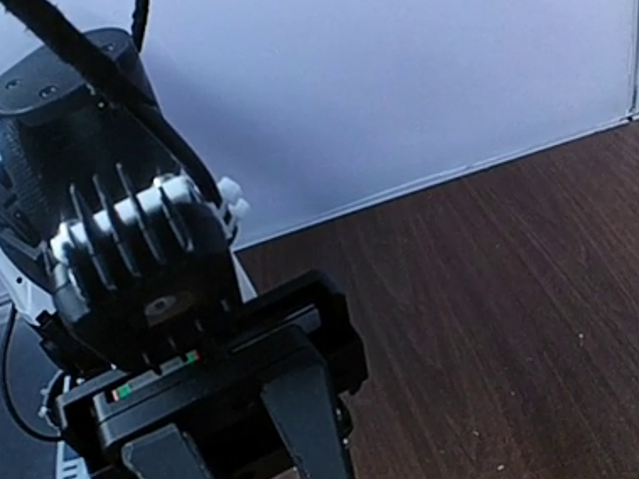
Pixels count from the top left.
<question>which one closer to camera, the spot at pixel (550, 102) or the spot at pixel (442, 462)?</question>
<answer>spot at pixel (442, 462)</answer>
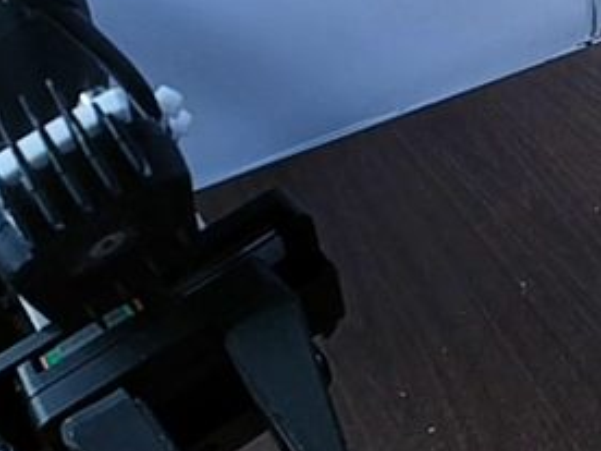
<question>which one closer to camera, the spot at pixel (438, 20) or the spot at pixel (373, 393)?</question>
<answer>spot at pixel (373, 393)</answer>
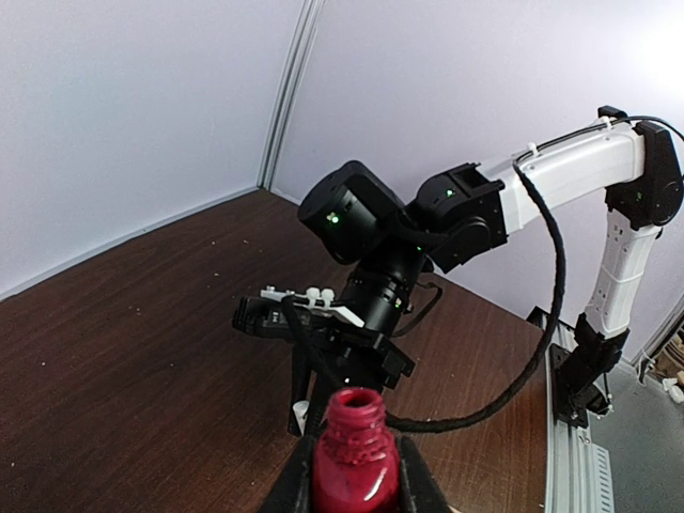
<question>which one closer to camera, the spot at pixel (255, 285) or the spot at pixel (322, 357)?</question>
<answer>spot at pixel (322, 357)</answer>
